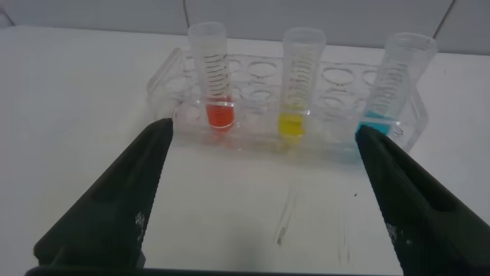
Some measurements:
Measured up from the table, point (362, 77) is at zero millimetres.
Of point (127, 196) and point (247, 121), point (127, 196) is higher.
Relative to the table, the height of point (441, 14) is fifty-seven millimetres.
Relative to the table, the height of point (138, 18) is twenty-six millimetres.
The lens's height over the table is two hundred five millimetres.
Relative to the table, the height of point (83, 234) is one hundred forty-one millimetres.
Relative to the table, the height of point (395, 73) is one hundred one millimetres.
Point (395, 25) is thirty-eight millimetres above the table.
